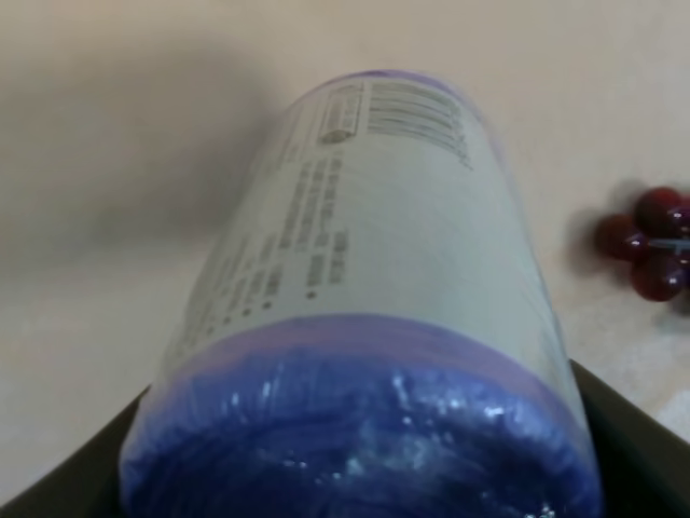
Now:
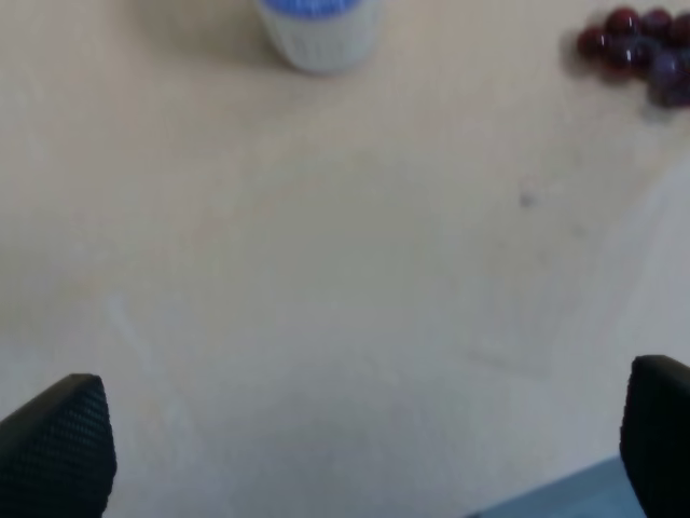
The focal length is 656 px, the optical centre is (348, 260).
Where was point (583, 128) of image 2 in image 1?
[582, 345]
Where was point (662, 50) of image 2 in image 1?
out of view
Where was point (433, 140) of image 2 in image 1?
hidden
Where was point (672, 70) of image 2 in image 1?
out of view
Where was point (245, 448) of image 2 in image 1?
out of view
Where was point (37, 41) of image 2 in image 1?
out of view
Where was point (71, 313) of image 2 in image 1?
out of view
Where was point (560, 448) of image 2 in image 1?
out of view
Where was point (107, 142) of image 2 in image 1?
out of view
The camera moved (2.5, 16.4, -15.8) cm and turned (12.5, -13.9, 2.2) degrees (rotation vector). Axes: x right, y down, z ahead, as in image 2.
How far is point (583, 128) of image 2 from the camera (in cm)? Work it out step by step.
In image 1: (582, 345)
Lens distortion: small
Corrected for the turn = (582, 345) rotated by (-12.5, 13.9, -2.2) degrees = (811, 506)
Parallax in y = 506 - 128 = 378 px
Pixels from centre = 506 - 260 = 246 px
Depth = (focal length * move down - pixels from centre * move ahead) / parallax = (656 * 16.4 - 246 * (-15.8)) / 378 = (10758.4 - (-3886.8)) / 378 = 14645.2 / 378 = 38.7 cm
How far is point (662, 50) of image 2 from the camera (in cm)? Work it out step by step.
In image 1: out of view, so can't triangulate
Depth by eye ~ 37.0 cm
